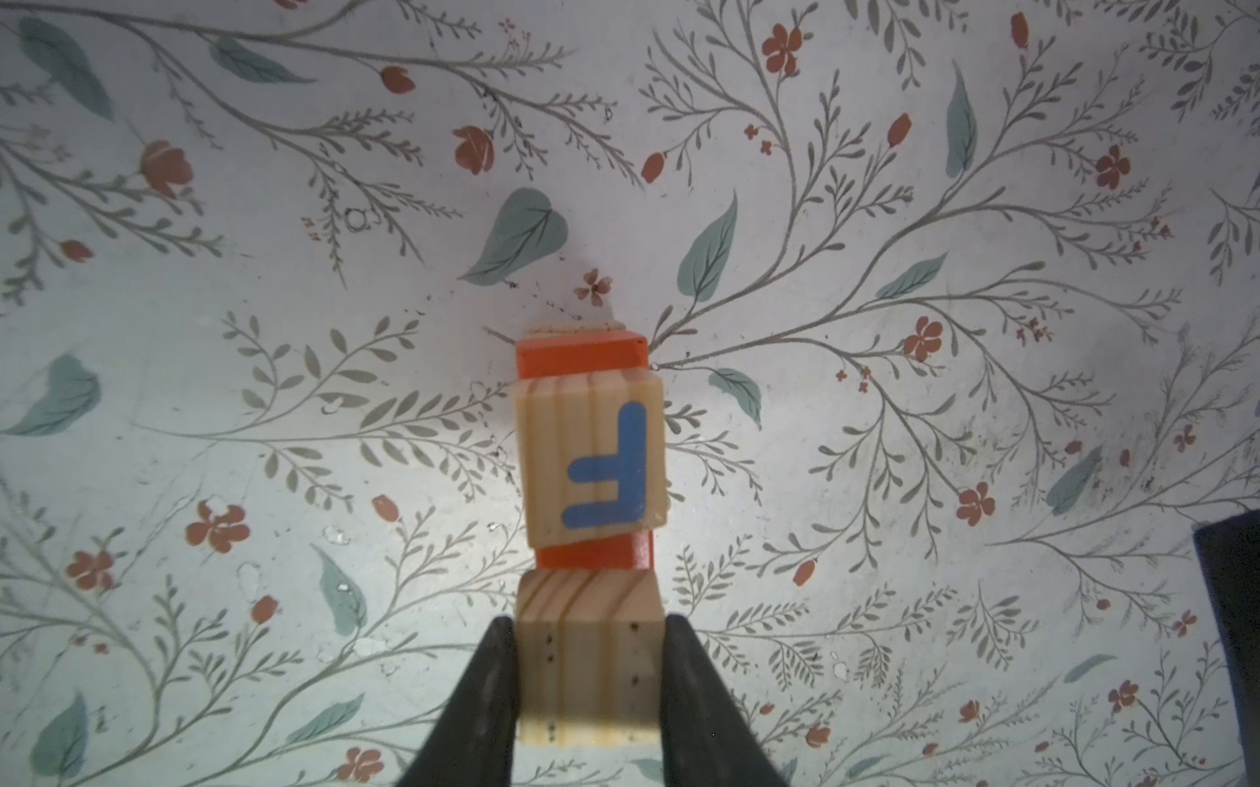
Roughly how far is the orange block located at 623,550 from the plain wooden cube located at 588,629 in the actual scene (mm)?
18 millimeters
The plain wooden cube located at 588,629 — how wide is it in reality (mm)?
27 millimeters
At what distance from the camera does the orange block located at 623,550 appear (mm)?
97 millimeters
